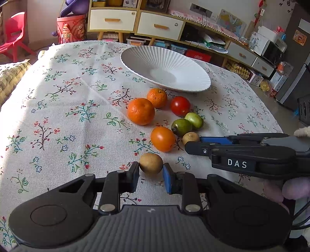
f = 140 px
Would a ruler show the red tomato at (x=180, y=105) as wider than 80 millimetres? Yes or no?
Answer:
No
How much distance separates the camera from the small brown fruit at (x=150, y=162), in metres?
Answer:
Roughly 0.147 metres
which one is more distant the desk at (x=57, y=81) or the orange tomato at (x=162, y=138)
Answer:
The desk
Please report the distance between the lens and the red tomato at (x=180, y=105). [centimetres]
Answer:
Roughly 23.7 centimetres
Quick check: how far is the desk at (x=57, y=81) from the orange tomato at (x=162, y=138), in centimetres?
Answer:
Roughly 23.7 centimetres
